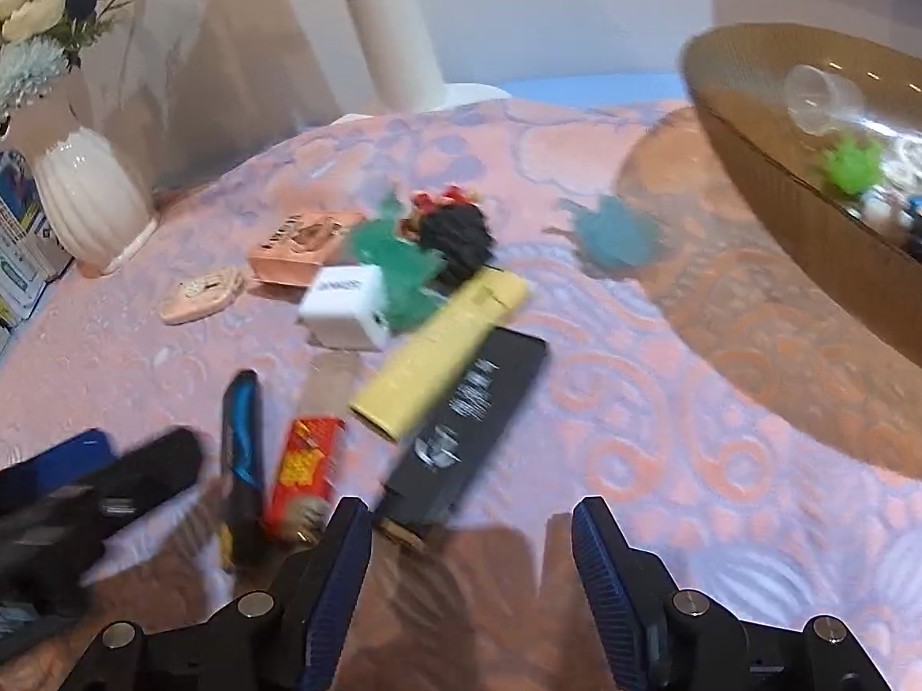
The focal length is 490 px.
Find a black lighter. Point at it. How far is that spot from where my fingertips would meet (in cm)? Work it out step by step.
Where the fingertips would meet: at (471, 518), depth ≈ 12.9 cm
Black lighter: at (466, 425), depth ≈ 14.8 cm
Ahead = object depth - fingertip depth = 14.8 - 12.9 = 1.9 cm
Right of the fingertips ≈ -0.1 cm
Down from the fingertips ≈ -2.4 cm
Distance = √(ahead² + right² + down²) = √(1.9² + (-0.1)² + (-2.4)²) = 3.1 cm
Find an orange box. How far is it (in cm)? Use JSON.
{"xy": [304, 244], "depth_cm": 21.7}
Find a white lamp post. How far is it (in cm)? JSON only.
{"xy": [383, 23], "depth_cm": 24.5}
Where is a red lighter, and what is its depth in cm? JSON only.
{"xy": [304, 472], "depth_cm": 15.2}
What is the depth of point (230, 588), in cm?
14.2
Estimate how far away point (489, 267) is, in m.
0.190
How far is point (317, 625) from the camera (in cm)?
7.5
